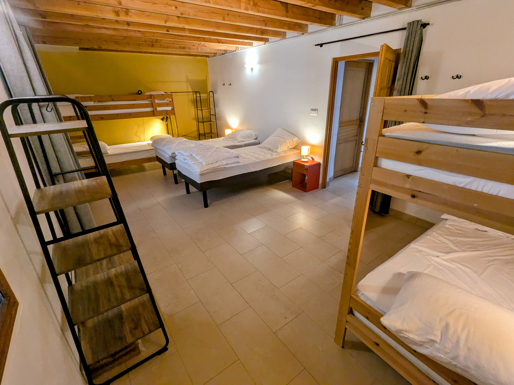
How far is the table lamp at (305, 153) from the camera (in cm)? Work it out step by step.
Endpoints: (305, 145), (304, 161)
Physical span: about 26.3 cm
Span in pixels = sqrt((305 - 304)^2 + (161 - 145)^2) = 16 px
Focal length: about 240 px
Depth = focal length * physical span / span in pixels = 240 * 26.3 / 16 = 394.5 cm
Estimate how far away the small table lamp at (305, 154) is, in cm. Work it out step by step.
Endpoints: (305, 145), (304, 161)
Physical span: about 26.4 cm
Span in pixels = sqrt((305 - 304)^2 + (161 - 145)^2) = 16 px
Depth = focal length * physical span / span in pixels = 240 * 26.4 / 16 = 396.0 cm
